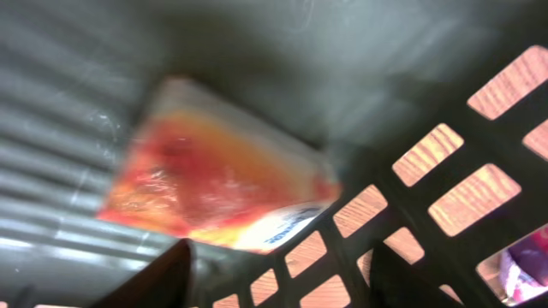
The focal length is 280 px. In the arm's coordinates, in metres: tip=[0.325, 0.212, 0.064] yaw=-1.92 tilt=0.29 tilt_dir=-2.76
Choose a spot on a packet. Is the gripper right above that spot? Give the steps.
Packet: at (223, 184)
Going straight down, the gripper lands at: (263, 206)
Offset right in the image: about -0.014 m
Offset up in the image: about 0.012 m
Image right, in the arm's axes = (cos(yaw), sin(yaw)) = (cos(-1.92), sin(-1.92)) = (-0.342, -0.940)
Image up, in the arm's axes = (-sin(yaw), cos(yaw)) = (0.940, -0.342)
Move = offset right * image right + offset up * image up = -0.014 * (-0.342, -0.940) + 0.012 * (0.940, -0.342) = (0.016, 0.009) m
Goal = tip + move = (0.325, 0.212) + (0.016, 0.009) = (0.341, 0.221) m
Distance to move = sqrt(0.016^2 + 0.009^2) = 0.018 m
Lined up (within 0.02 m)? 0.018 < 0.02, so yes
